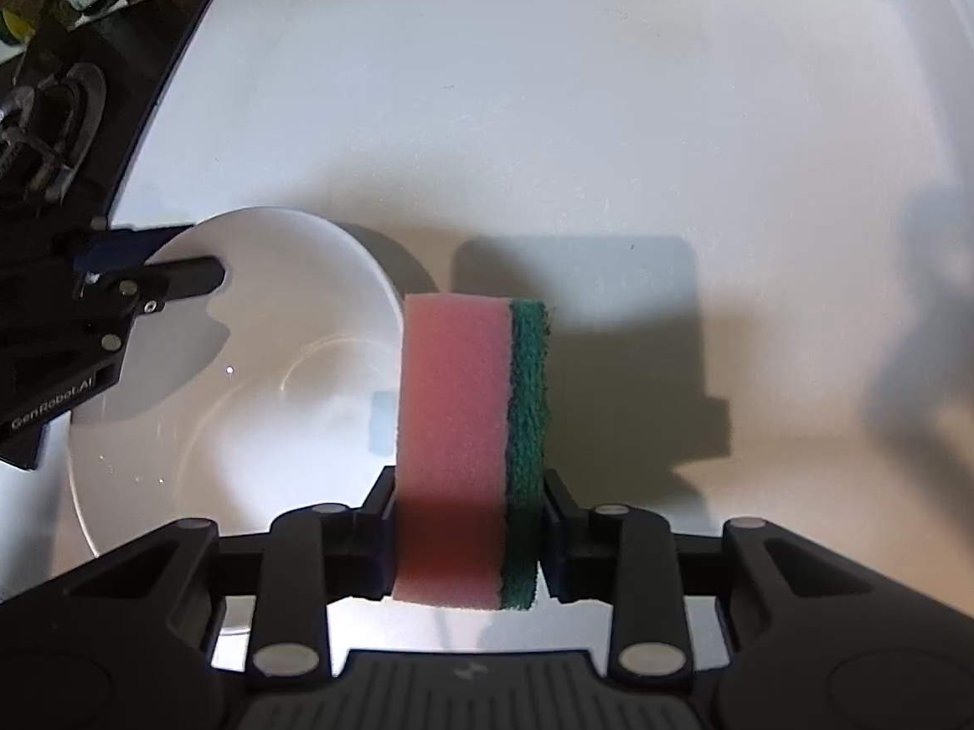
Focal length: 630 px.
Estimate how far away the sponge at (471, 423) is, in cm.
13.7
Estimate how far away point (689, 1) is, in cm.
30.6
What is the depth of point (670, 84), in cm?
29.1
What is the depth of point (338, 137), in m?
0.336
